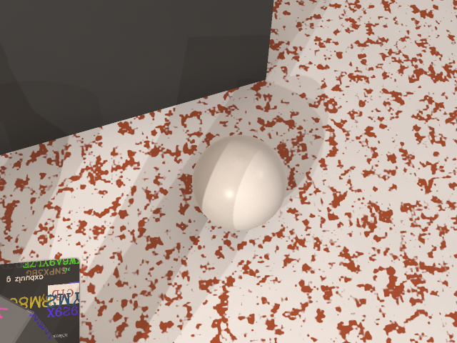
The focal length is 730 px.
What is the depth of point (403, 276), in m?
0.44
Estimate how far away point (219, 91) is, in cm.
49.5
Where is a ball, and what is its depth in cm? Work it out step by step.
Pixel: (239, 182)
Edges: (192, 182), (286, 182)
Size in pixels = 286 - 192 = 94 px
Real size: about 5.5 cm
Depth = focal length * real size / size in pixels = 730 * 5.5 / 94 = 42.7 cm
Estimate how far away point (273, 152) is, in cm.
42.3
